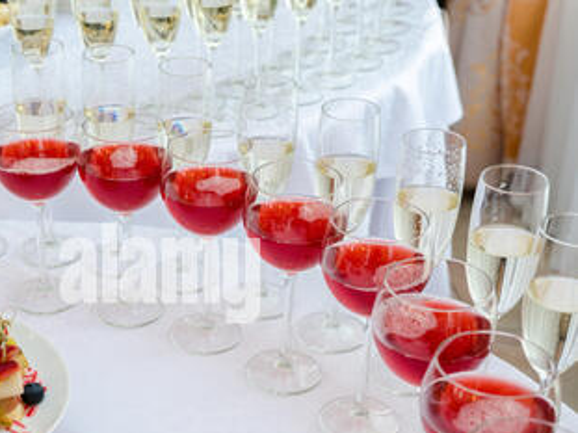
Q1. What's the 3D distance the glass base at pixel (359, 422) to the wine glass at pixel (413, 352)? Tell me briefly.
A1. Around 109 mm.

